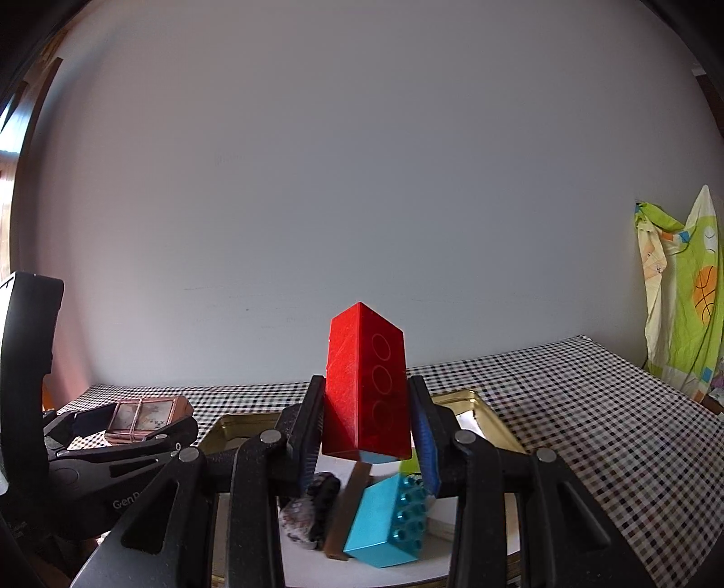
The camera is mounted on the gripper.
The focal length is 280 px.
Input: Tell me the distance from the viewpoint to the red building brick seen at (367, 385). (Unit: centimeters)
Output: ~10.0 centimeters
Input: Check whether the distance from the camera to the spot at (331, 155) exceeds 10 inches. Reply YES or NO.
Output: YES
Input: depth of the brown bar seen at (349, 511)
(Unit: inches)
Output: ~6.5 inches
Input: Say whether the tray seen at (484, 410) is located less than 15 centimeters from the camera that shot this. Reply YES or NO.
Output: NO
